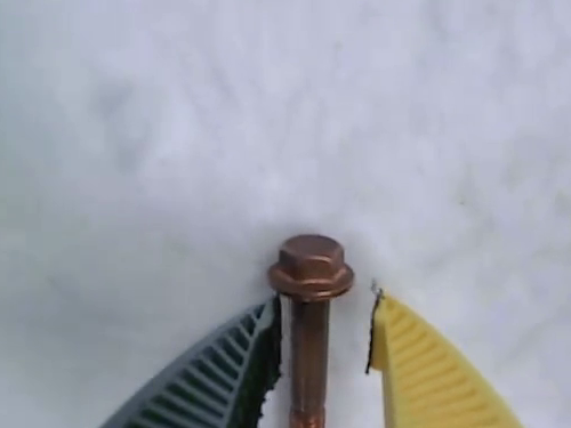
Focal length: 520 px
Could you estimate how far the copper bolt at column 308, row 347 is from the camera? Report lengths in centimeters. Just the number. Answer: 11.7
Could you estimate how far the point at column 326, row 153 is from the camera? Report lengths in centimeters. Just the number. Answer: 11.7
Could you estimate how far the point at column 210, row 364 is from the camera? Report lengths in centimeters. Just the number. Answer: 10.0
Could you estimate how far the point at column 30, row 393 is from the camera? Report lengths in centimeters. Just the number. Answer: 14.2
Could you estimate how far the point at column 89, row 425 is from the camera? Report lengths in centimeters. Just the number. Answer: 14.4
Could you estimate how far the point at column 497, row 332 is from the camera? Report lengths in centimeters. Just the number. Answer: 12.7
